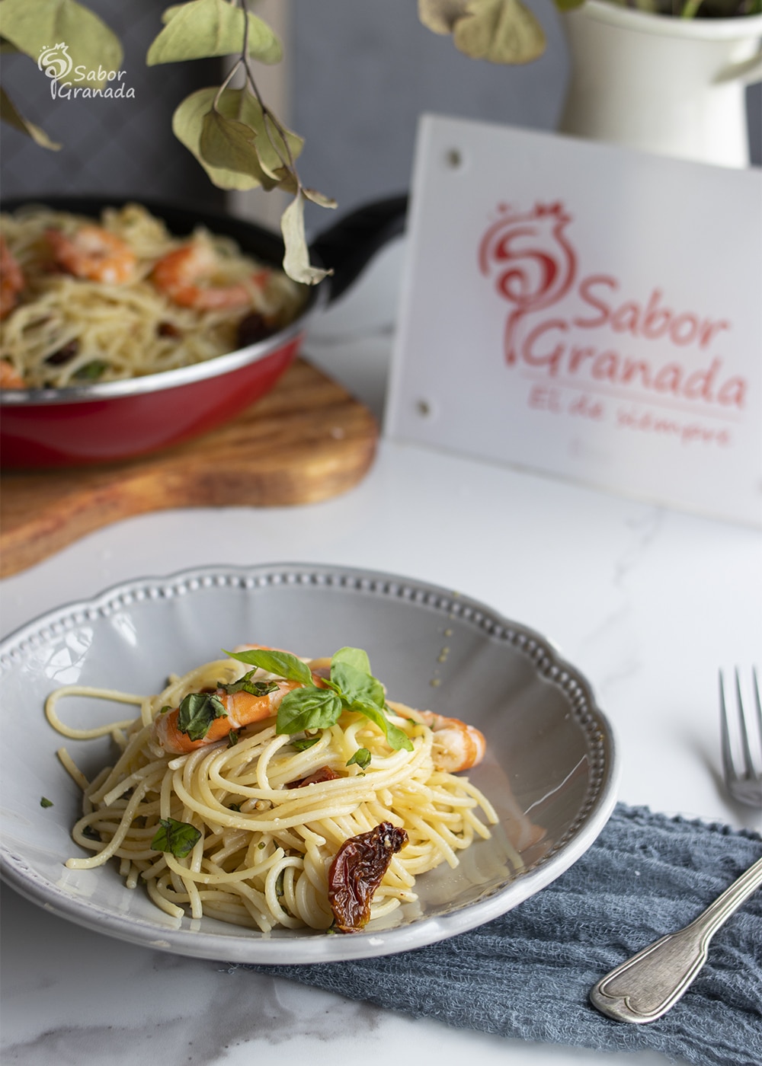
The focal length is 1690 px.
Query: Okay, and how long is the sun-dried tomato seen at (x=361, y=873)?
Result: 4.2 centimeters.
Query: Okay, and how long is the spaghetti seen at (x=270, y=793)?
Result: 16.1 centimeters.
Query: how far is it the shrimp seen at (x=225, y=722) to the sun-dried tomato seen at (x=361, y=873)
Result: 7.9 centimeters.
